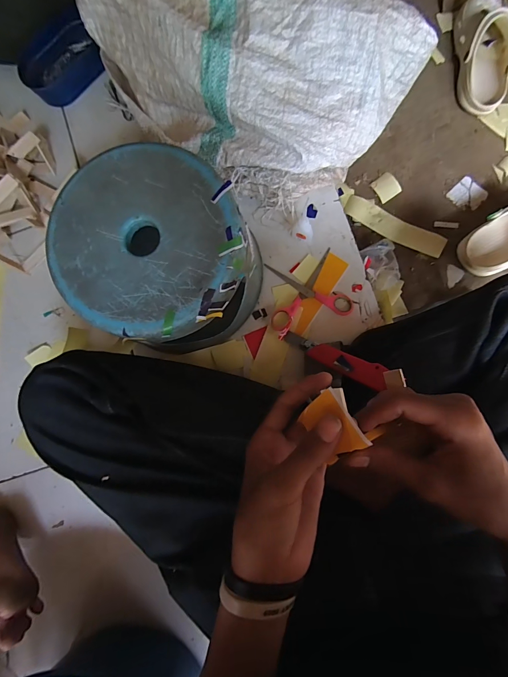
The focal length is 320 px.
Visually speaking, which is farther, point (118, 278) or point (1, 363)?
point (1, 363)

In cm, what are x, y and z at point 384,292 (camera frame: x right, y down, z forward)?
(24.9, -8.5, 60.0)

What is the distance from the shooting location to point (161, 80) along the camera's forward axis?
16.98 inches

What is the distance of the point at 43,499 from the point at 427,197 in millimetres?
868

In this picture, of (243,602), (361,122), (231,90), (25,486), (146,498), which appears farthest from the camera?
(25,486)

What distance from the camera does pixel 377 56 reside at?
404 mm

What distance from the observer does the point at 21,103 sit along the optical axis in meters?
0.584

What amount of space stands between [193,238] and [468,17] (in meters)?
0.753

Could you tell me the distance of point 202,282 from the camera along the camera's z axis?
1.191ft

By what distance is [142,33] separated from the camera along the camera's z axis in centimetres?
40.8

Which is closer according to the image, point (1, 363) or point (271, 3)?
point (271, 3)

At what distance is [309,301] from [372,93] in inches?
11.29

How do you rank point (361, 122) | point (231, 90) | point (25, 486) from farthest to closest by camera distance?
point (25, 486) → point (361, 122) → point (231, 90)

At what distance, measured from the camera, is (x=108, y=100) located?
554 millimetres

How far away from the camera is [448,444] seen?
21.8 centimetres

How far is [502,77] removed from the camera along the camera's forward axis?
2.036 ft

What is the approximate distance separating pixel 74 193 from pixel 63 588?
607mm

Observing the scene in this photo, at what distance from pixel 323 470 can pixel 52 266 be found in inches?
14.53

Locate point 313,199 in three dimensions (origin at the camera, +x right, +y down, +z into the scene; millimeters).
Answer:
(98, -223, 522)

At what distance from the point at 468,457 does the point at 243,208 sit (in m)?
0.462

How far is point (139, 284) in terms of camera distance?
37.5 centimetres

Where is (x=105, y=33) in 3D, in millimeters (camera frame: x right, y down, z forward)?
(-199, -411, 454)
